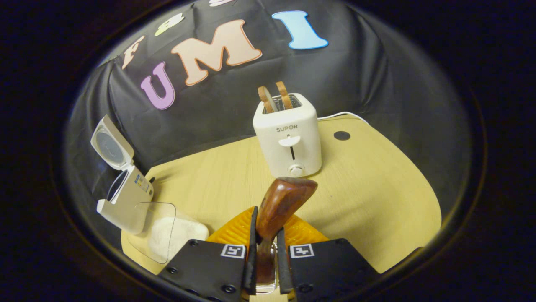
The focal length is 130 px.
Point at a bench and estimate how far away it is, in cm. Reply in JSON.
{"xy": [377, 180], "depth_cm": 22.3}
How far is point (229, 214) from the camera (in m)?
0.271
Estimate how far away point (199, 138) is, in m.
0.670
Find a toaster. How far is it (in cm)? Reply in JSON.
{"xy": [289, 138], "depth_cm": 23.8}
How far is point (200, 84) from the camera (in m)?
0.481
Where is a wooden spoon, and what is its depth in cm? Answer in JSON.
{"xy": [278, 209], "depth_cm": 8.0}
